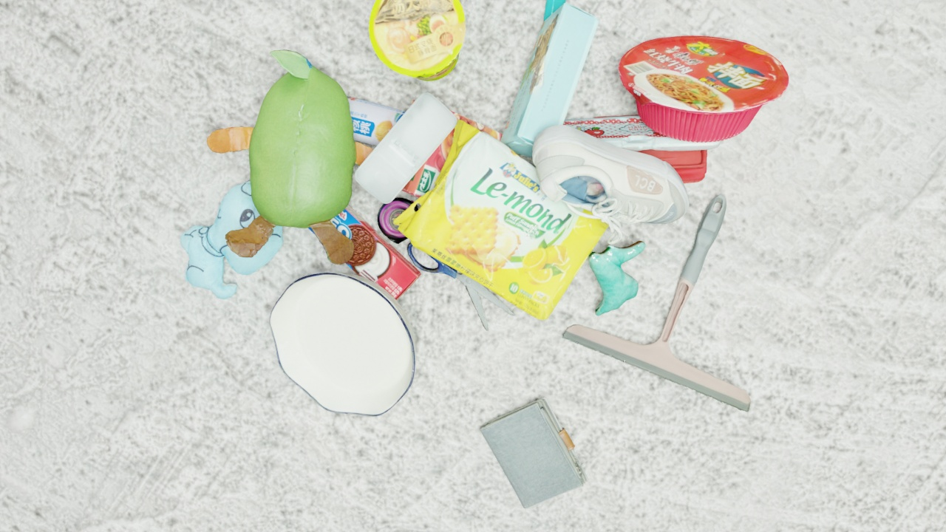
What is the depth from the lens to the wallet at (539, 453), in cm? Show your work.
Opposite edges: (511, 410), (559, 494)
Real size across the line of sight ≈ 13.2 cm
Size in the image = √((559 − 511)² + (494 − 410)²) = 97 px
Focal length ≈ 680 px
Depth = focal length × real size / size in the image = 680 × 13.2 / 97 = 92.5 cm
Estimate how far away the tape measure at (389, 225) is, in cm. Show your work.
Opposite edges: (397, 197), (397, 243)
Real size across the line of sight ≈ 6.0 cm
Size in the image = 243 − 197 = 46 px
Depth = focal length × real size / size in the image = 680 × 6.0 / 46 = 88.7 cm
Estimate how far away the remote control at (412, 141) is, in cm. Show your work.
Opposite edges: (444, 104), (368, 193)
Real size across the line of sight ≈ 13.7 cm
Size in the image = √((444 − 368)² + (193 − 104)²) = 117 px
Depth = focal length × real size / size in the image = 680 × 13.7 / 117 = 79.6 cm
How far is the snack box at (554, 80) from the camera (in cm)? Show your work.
Opposite edges: (577, 8), (522, 156)
Real size across the line of sight ≈ 19.2 cm
Size in the image = √((577 − 522)² + (156 − 8)²) = 158 px
Depth = focal length × real size / size in the image = 680 × 19.2 / 158 = 82.6 cm
